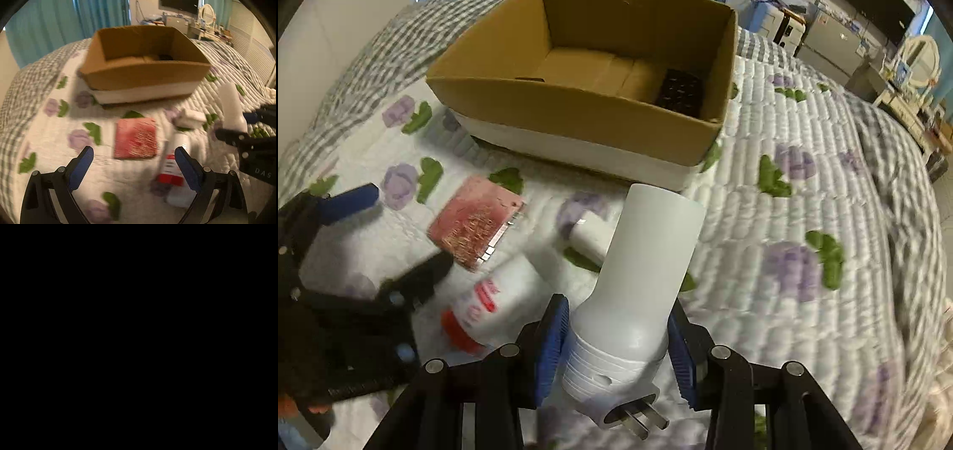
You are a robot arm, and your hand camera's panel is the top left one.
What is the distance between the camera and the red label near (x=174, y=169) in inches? 4.9 inches
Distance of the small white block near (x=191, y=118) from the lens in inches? 6.6 inches
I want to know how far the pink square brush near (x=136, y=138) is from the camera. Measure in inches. 6.5 inches
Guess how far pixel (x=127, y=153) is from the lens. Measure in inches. 6.0 inches
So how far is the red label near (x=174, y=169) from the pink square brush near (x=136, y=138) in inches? 3.0 inches
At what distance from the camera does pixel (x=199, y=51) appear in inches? 6.2 inches
